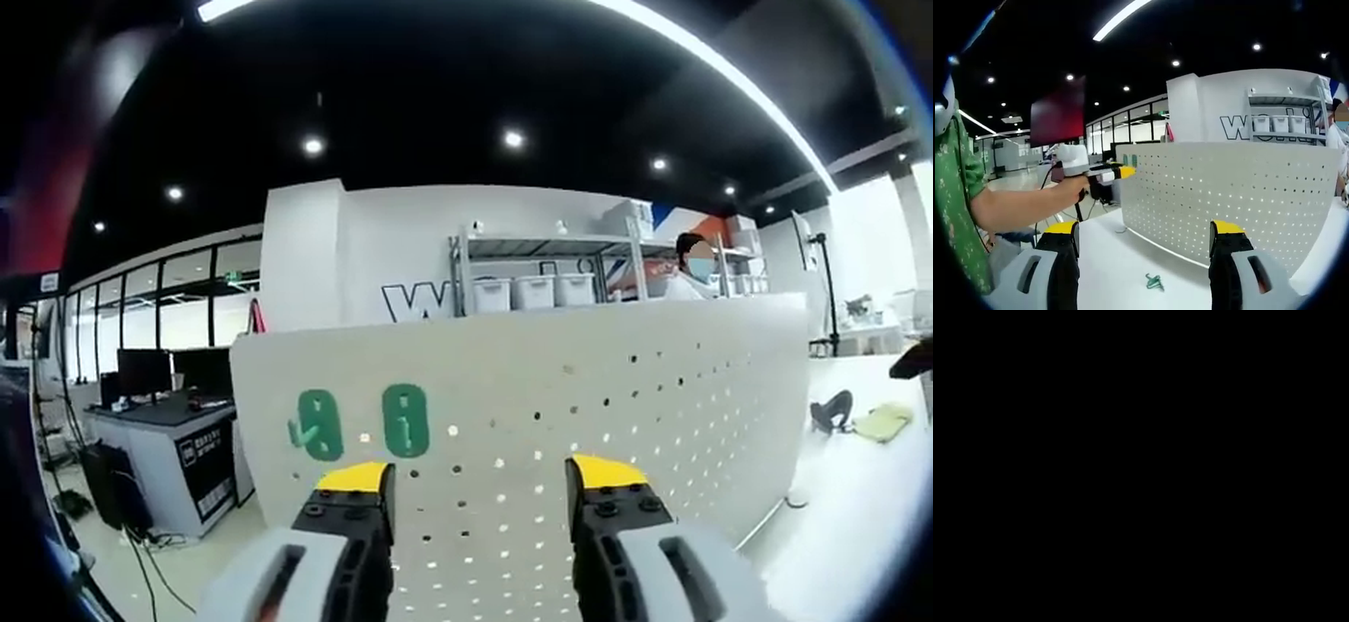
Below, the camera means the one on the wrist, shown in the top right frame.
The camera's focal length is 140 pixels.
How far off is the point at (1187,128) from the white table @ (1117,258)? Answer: 2.563 m
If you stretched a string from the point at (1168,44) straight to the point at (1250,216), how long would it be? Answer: 2.883 m
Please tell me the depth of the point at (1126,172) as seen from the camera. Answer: 0.343 m
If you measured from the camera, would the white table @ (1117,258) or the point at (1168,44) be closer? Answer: The white table @ (1117,258)
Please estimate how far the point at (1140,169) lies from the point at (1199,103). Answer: 2.442 m
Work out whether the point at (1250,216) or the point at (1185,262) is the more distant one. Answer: The point at (1185,262)
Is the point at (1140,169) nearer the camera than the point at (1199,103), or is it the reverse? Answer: The point at (1140,169)
